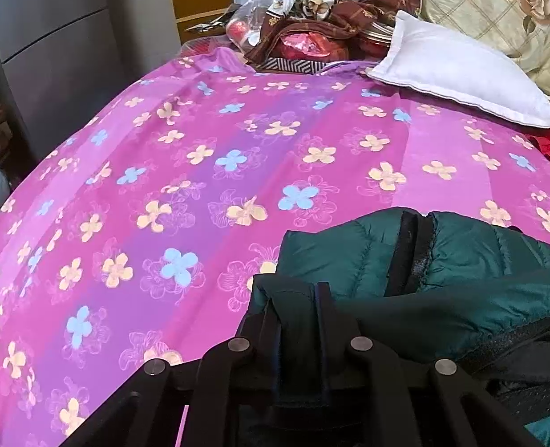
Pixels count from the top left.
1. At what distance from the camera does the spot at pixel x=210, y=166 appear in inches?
12.7 inches
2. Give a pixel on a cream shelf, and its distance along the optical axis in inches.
I can't tell, because I don't see any cream shelf.
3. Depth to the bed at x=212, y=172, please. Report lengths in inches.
12.4 inches
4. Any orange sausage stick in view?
No
